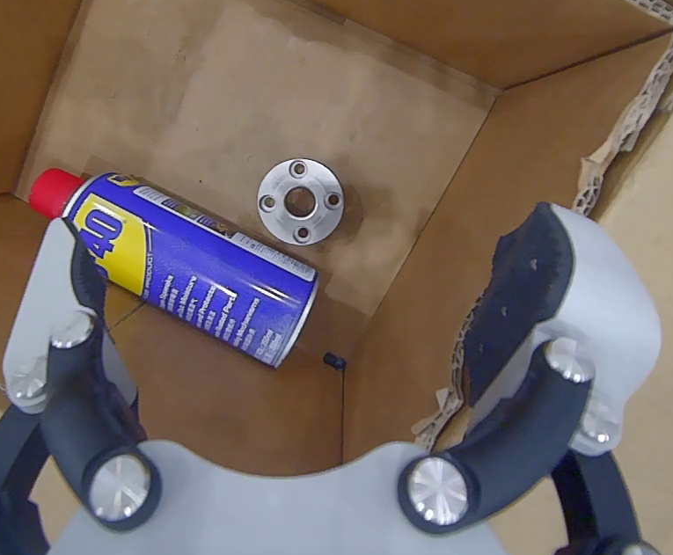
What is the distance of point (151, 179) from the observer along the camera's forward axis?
0.285m

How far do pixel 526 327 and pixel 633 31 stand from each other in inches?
4.40

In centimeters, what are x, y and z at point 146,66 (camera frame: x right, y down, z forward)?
(-13.3, -14.4, 26.0)

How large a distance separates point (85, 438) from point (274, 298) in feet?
0.561

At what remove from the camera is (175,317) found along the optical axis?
26.8 centimetres

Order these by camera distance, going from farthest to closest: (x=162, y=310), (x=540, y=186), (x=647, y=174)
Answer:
(x=162, y=310), (x=540, y=186), (x=647, y=174)

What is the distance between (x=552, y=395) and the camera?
77 mm

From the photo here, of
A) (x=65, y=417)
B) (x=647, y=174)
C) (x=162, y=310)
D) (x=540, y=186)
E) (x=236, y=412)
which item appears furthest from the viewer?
(x=162, y=310)

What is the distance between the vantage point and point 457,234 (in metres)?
0.219

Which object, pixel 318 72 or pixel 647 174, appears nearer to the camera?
pixel 647 174

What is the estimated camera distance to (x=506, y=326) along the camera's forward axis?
9.7cm

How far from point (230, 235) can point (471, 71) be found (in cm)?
17.8

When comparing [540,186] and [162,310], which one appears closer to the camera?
[540,186]

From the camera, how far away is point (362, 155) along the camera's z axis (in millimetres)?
271

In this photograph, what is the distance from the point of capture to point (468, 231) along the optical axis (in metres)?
0.208

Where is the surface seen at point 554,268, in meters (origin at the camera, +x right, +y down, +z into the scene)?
(0.044, -0.002, 0.089)

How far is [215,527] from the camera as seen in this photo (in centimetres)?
5.9

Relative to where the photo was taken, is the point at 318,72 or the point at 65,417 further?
the point at 318,72

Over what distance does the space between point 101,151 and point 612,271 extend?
1.019 feet

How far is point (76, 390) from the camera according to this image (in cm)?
7.5

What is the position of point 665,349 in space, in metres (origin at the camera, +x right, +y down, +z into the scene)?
(0.105, 0.023, 0.143)

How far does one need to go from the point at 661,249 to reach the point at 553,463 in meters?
0.096

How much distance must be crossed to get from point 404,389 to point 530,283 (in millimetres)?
114
